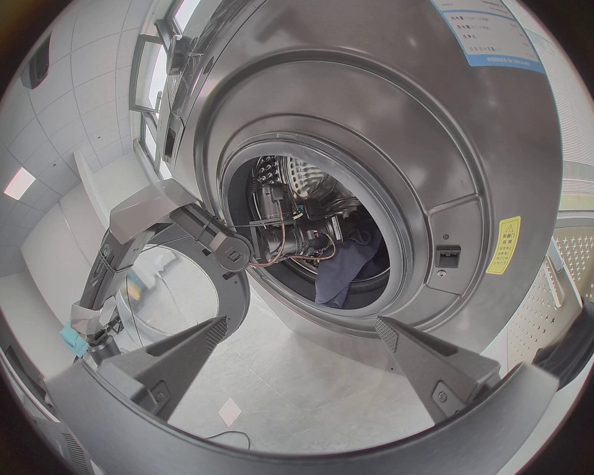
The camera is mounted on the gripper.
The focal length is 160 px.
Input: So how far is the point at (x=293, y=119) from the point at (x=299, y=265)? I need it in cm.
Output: about 32.2 cm
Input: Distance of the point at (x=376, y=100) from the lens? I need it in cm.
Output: about 7.5 cm
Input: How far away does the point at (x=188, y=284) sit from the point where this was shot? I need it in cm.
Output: about 31.4 cm
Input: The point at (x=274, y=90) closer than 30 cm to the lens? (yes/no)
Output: yes
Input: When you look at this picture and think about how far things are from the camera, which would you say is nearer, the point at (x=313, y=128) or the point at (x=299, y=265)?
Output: the point at (x=313, y=128)
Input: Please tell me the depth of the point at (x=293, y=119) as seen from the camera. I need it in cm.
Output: about 11.8 cm
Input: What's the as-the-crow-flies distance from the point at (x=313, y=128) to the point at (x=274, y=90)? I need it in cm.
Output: about 4.9 cm
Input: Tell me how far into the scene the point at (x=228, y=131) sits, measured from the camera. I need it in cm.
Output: about 16.5 cm
